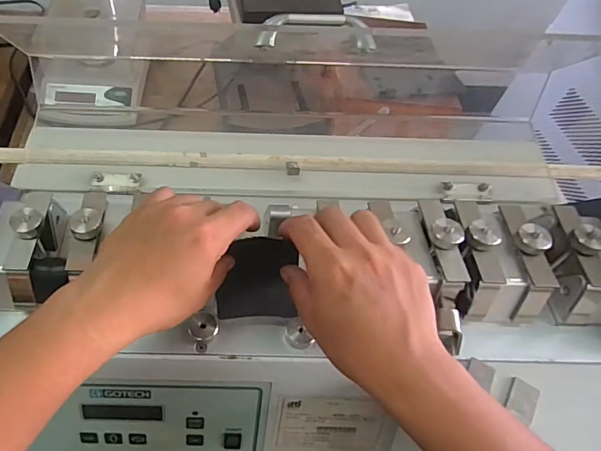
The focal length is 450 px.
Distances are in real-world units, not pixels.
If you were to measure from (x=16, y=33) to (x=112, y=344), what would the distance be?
75.5cm

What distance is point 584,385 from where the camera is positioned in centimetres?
44.4

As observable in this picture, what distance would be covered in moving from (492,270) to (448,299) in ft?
0.14

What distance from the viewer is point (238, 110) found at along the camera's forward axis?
0.84 m

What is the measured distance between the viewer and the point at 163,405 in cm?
37.5

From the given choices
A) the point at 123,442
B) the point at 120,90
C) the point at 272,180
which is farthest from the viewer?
the point at 120,90

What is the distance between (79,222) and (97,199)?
37 mm

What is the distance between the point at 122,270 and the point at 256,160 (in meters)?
0.24

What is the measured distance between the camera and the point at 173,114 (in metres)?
0.83

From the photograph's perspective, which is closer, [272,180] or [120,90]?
[272,180]

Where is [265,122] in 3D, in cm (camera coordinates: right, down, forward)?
(-7.2, -19.7, 85.1)

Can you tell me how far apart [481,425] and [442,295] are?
16.2 centimetres

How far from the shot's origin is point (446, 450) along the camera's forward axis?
267 millimetres

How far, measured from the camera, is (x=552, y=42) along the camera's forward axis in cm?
135.9

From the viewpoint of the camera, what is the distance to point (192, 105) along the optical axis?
909 mm

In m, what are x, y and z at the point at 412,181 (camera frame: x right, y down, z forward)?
(0.111, -0.047, 0.498)

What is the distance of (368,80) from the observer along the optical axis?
0.84m

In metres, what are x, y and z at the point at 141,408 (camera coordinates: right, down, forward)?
(-0.140, 0.159, 0.377)

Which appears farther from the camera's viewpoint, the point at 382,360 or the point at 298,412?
the point at 298,412

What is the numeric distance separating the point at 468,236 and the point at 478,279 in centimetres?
3.6

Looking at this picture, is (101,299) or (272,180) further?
(272,180)

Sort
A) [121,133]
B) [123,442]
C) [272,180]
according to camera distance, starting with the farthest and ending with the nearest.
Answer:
1. [121,133]
2. [272,180]
3. [123,442]

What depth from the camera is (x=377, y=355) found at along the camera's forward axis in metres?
0.28
